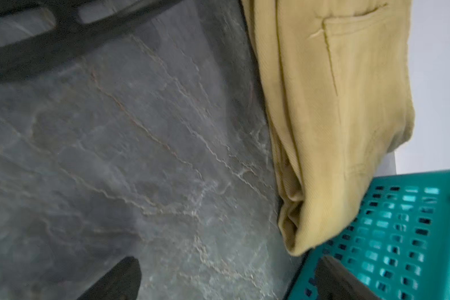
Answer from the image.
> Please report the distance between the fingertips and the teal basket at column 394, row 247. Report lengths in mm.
Something like 163 millimeters.
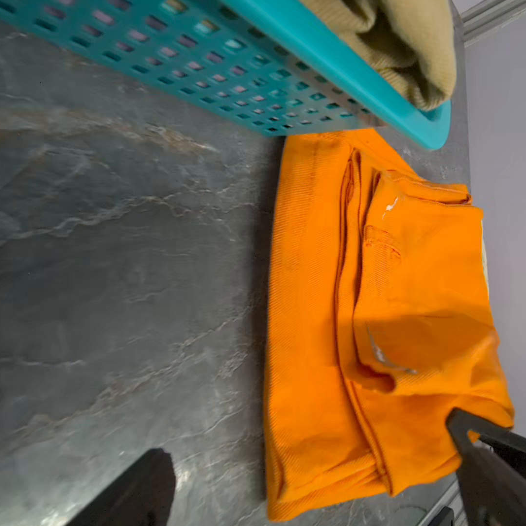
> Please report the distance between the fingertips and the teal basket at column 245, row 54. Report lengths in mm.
Something like 135 millimeters.
